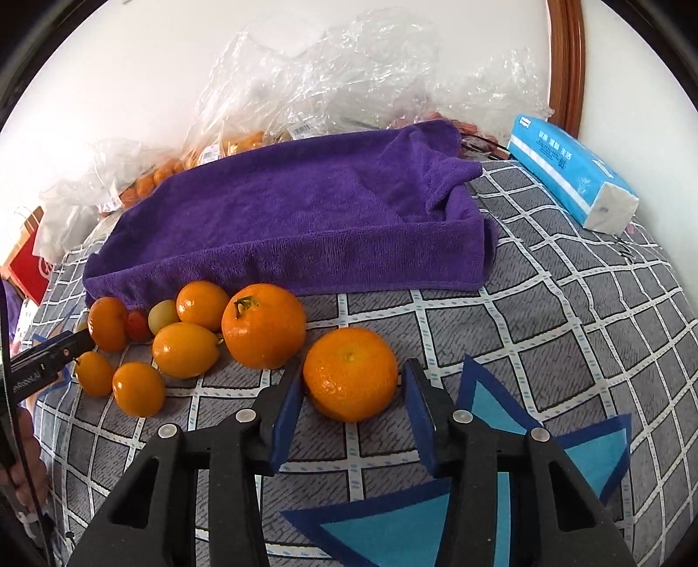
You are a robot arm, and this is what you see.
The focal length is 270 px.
Question: I'm about to grab the orange at pixel (350, 369). How wide is it?
Answer: 1.4 inches

Question: closer to camera: the small red fruit at pixel (136, 319) or the blue tissue box at pixel (563, 166)?
Answer: the small red fruit

Question: Find the distance between the small red fruit at pixel (136, 319) and the blue tissue box at pixel (563, 166).
Answer: 14.8 inches

Question: Let me know the depth of the orange at pixel (350, 369).
Answer: 3.9 inches

